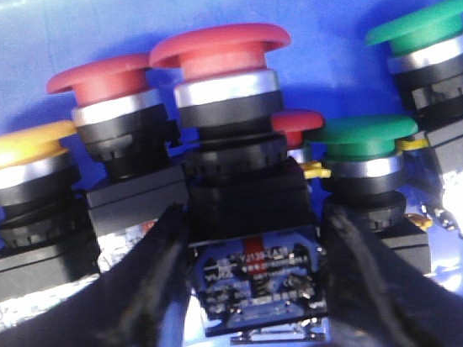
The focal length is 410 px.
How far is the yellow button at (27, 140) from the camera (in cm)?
12.8
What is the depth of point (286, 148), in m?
0.113
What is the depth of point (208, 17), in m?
0.155
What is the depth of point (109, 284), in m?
0.074
